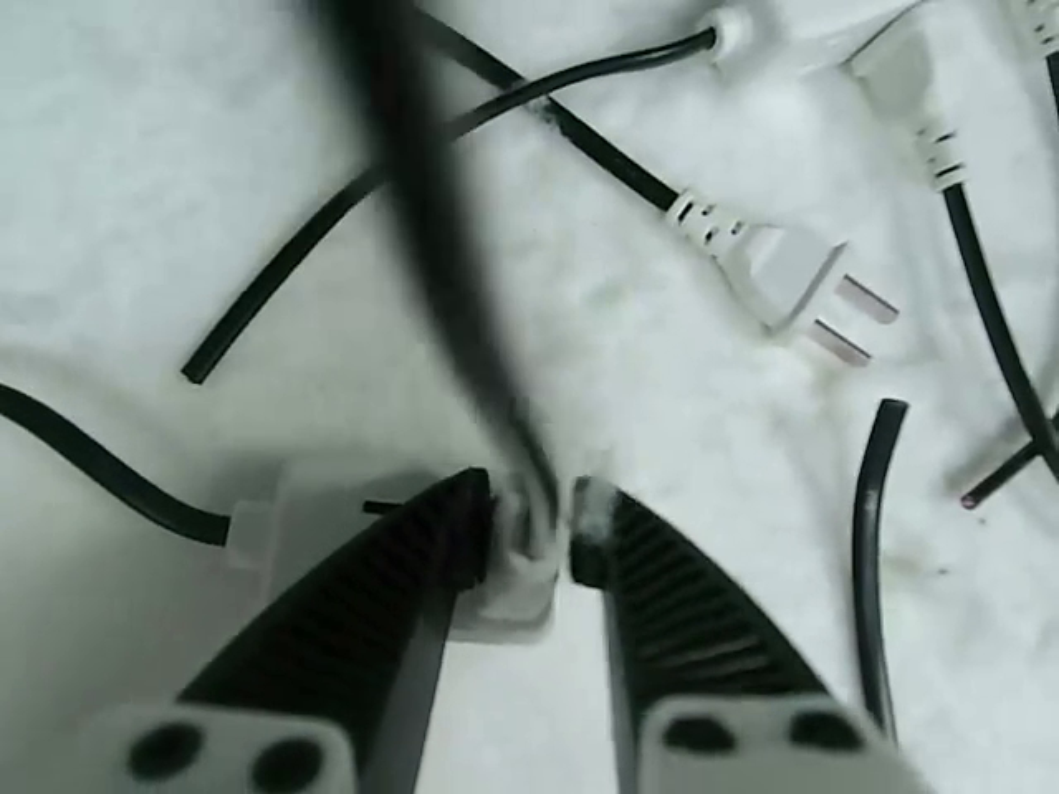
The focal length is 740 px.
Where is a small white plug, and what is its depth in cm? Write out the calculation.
Location: (785, 272)
Edges: (761, 321), (795, 229)
Size in the image = sqrt((795 - 761)^2 + (321 - 229)^2) = 98 px
Real size: about 2.1 cm
Depth = focal length * real size / size in the image = 740 * 2.1 / 98 = 15.9 cm
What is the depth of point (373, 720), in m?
0.081
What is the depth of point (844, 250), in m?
0.165
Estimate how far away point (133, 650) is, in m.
0.130
